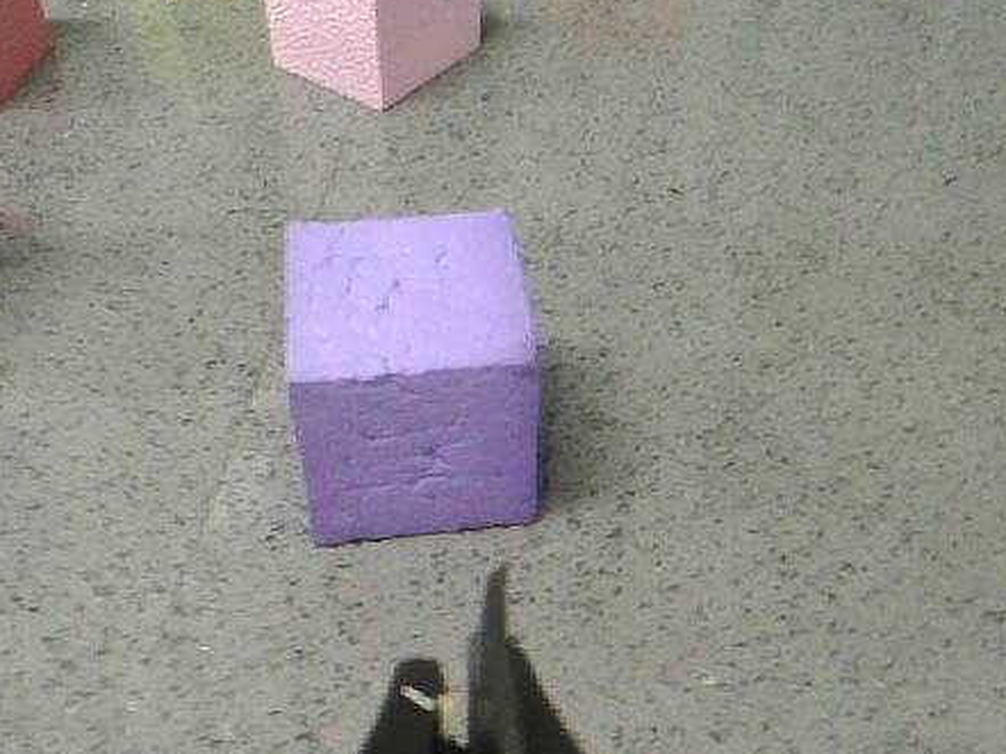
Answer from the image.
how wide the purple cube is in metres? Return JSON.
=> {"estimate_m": 0.056}
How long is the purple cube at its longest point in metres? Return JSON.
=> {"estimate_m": 0.080}
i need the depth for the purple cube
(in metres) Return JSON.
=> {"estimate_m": 0.260}
